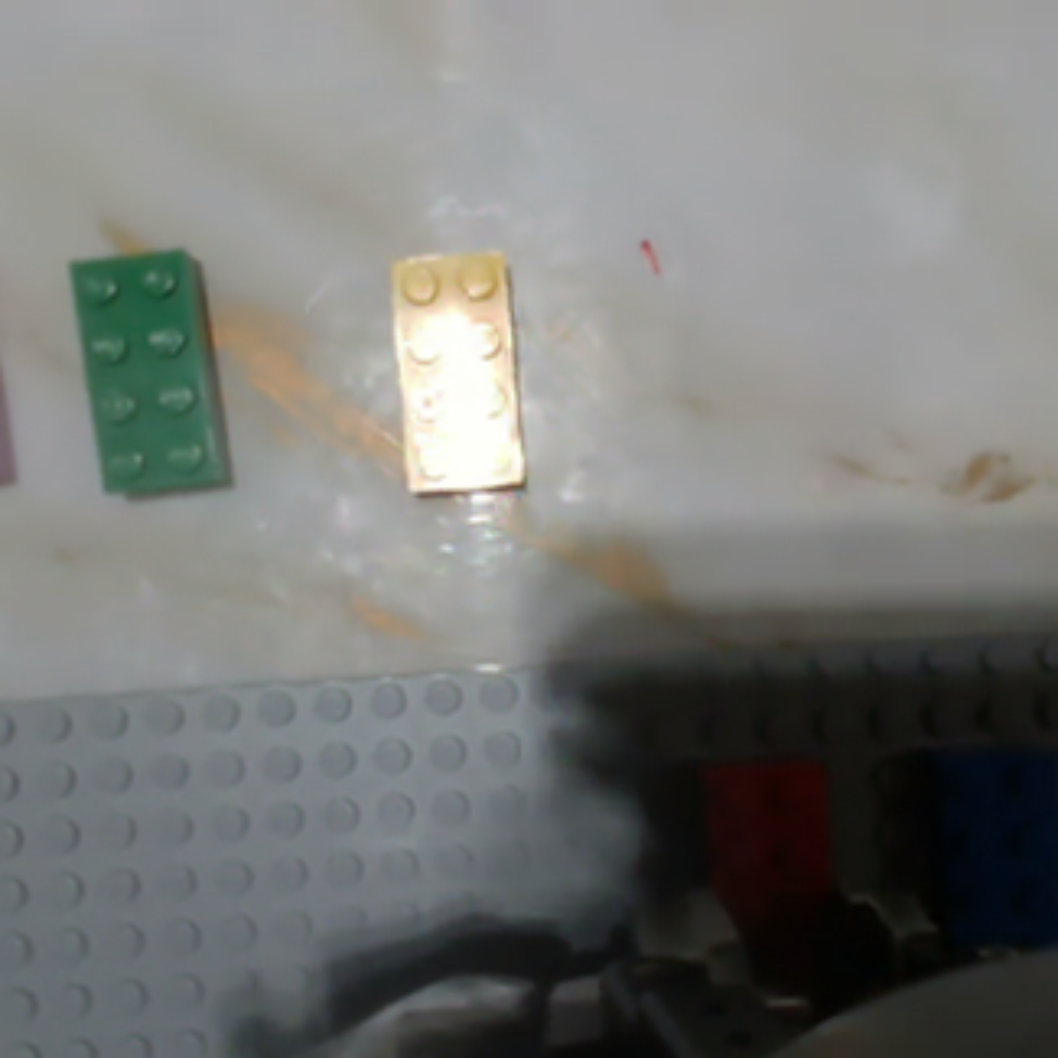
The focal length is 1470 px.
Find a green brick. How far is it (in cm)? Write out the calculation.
Pixel: (148, 369)
Opposite edges: (133, 256), (169, 494)
Apparent size = √((169 − 133)² + (494 − 256)²) = 241 px
Physical size ≈ 3.3 cm
Depth = focal length × physical size ÷ apparent size = 1470 × 3.3 ÷ 241 = 20.1 cm
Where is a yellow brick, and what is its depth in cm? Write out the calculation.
Pixel: (460, 372)
Opposite edges: (448, 256), (467, 493)
Apparent size = √((467 − 448)² + (493 − 256)²) = 238 px
Physical size ≈ 3.3 cm
Depth = focal length × physical size ÷ apparent size = 1470 × 3.3 ÷ 238 = 20.4 cm
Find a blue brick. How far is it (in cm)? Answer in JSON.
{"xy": [991, 838], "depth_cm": 20.4}
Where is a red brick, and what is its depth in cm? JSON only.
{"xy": [769, 835], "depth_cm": 20.7}
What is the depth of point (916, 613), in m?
0.214
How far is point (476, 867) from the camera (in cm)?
21.3
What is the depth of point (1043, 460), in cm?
21.3
